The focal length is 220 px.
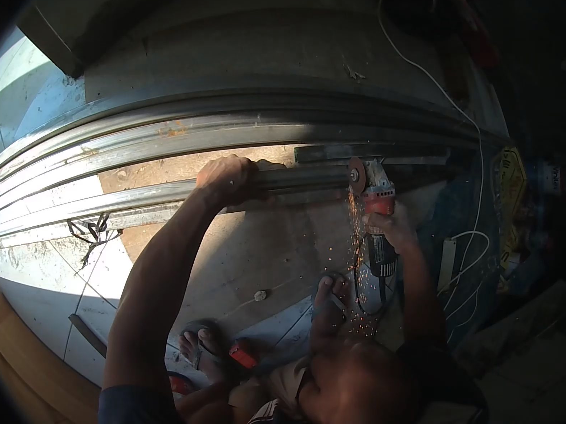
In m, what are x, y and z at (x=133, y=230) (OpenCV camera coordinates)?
(-0.313, 0.038, 0.383)

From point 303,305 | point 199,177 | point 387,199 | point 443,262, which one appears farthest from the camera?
point 443,262

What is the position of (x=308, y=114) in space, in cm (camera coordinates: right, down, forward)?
(5.5, -21.8, 45.7)

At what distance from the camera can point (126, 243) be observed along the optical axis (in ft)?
1.243

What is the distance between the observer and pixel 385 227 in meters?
0.381

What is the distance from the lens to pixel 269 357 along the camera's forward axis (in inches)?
20.66

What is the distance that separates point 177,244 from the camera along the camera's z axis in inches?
9.75

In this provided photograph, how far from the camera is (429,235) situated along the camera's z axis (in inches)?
24.31

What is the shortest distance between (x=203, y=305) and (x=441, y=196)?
818mm

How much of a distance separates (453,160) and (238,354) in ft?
3.267

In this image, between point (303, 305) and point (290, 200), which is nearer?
point (290, 200)

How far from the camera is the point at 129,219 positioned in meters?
0.348

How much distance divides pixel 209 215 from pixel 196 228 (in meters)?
0.032

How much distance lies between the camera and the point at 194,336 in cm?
41.7

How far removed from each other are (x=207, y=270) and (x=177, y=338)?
212mm

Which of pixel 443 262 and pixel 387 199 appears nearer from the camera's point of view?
pixel 387 199

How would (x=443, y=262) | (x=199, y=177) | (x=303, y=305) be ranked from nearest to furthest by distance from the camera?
(x=199, y=177) → (x=303, y=305) → (x=443, y=262)

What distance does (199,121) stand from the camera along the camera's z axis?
39.0cm

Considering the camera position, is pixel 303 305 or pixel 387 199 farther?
pixel 303 305

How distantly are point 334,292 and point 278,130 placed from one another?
41.2 cm

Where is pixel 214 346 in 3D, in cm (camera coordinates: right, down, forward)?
(-16.3, 30.7, 42.3)

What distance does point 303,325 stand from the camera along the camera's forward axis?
21.78 inches

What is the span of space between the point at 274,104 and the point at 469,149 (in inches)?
36.73
